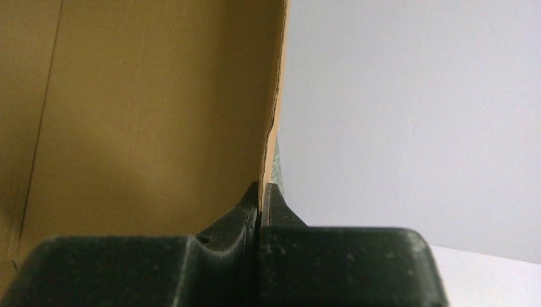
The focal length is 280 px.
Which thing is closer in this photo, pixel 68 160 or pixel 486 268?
pixel 68 160

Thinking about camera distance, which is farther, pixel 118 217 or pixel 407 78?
pixel 407 78

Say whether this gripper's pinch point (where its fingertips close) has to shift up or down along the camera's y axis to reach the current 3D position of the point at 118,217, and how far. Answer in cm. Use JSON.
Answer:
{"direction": "down", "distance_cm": 2.4}

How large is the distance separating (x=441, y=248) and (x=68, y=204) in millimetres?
757

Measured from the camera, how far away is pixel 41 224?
19.3 centimetres

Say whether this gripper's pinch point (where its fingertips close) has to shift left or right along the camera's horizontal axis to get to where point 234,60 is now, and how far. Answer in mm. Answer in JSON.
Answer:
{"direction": "left", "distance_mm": 20}

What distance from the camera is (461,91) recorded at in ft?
1.643

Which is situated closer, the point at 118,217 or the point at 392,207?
the point at 118,217

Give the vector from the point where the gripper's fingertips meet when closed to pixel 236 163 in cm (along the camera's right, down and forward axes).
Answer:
(-1.8, -1.2, 2.0)

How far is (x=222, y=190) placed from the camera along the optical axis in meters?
0.171

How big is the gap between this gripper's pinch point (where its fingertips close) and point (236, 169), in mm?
28

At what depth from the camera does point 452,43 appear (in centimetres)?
47.0

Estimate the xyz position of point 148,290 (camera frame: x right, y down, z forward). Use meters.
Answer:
(-0.013, 0.015, 0.029)

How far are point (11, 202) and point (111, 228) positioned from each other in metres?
0.073

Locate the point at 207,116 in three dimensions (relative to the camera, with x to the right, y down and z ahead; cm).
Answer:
(-4.3, -2.2, 17.3)

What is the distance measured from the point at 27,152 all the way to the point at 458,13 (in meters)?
0.583

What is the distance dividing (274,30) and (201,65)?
0.163ft

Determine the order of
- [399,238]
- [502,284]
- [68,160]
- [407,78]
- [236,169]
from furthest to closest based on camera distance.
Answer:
[502,284] → [407,78] → [68,160] → [236,169] → [399,238]

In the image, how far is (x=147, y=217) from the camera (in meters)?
0.178

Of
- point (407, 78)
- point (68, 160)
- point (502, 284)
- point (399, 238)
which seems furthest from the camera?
point (502, 284)

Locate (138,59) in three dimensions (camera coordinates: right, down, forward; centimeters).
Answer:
(-8.9, -6.0, 17.9)

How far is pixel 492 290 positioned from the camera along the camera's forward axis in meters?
0.572

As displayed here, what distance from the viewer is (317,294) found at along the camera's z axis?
0.029m

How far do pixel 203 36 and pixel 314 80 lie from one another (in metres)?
0.434

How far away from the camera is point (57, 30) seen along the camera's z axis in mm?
188

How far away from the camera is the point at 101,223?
0.185 meters

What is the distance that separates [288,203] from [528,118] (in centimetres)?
54.2
